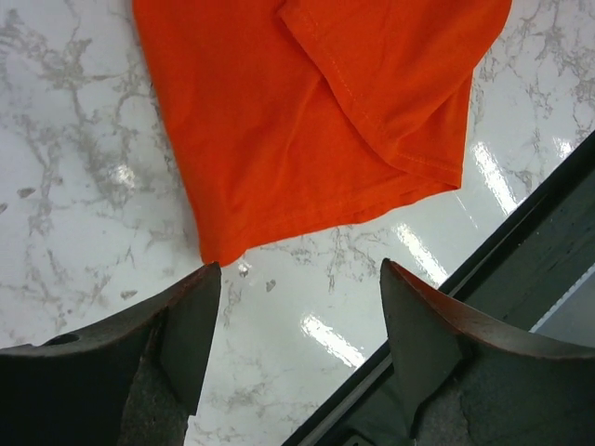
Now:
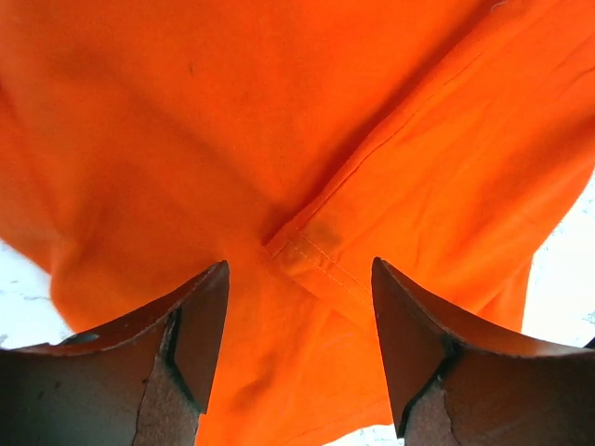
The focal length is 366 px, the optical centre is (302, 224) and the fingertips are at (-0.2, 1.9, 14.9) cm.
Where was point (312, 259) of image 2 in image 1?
[308, 24]
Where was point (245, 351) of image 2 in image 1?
[256, 97]
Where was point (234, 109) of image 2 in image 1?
out of view
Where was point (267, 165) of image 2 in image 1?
out of view
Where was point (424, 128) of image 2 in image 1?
out of view
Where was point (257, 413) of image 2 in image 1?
[261, 152]
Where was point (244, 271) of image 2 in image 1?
[259, 25]
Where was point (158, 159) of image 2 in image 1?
out of view
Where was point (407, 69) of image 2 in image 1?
out of view
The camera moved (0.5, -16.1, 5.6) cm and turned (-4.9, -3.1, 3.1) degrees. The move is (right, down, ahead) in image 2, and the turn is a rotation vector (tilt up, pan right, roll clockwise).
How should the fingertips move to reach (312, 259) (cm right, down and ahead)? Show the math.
Match in image 1: (308, 24)
Lens distortion: small
Corrected for the turn = (308, 24) rotated by (4.9, 3.1, -3.1) degrees = (316, -20)
Parallax in y = -20 - 259 = -279 px
Pixels from centre = -20 - 224 = -244 px
Depth = (focal length * move down - pixels from centre * move ahead) / parallax = (366 * (-16.1) - (-244) * 5.6) / (-279) = (-5892.6 - (-1366.4)) / (-279) = -4526.2 / (-279) = 16.2 cm
Right of the camera = (x - centre x) * depth / focal length = (312 - 302) * 16.2 / 366 = 0.4 cm
Down from the camera = (y - centre y) * depth / focal length = (259 - 224) * 16.2 / 366 = 1.5 cm
Offset = (right, down, depth) - fingertips = (0.4, 1.5, 16.2) - (-0.2, 1.9, 14.9) = (0.6, -0.4, 1.3) cm
Between the fingers? maybe
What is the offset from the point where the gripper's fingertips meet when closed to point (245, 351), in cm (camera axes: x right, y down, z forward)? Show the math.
Match in image 1: (256, 97)
Lens distortion: small
Corrected for the turn = (256, 97) rotated by (4.9, 3.1, -3.1) degrees = (267, 64)
Parallax in y = 64 - 351 = -287 px
Pixels from centre = 64 - 224 = -160 px
Depth = (focal length * move down - pixels from centre * move ahead) / parallax = (366 * (-16.1) - (-160) * 5.6) / (-287) = (-5892.6 - (-896)) / (-287) = -4996.6 / (-287) = 17.4 cm
Right of the camera = (x - centre x) * depth / focal length = (245 - 302) * 17.4 / 366 = -2.7 cm
Down from the camera = (y - centre y) * depth / focal length = (351 - 224) * 17.4 / 366 = 6.0 cm
Offset = (right, down, depth) - fingertips = (-2.7, 6.0, 17.4) - (-0.2, 1.9, 14.9) = (-2.5, 4.1, 2.5) cm
Between the fingers? no
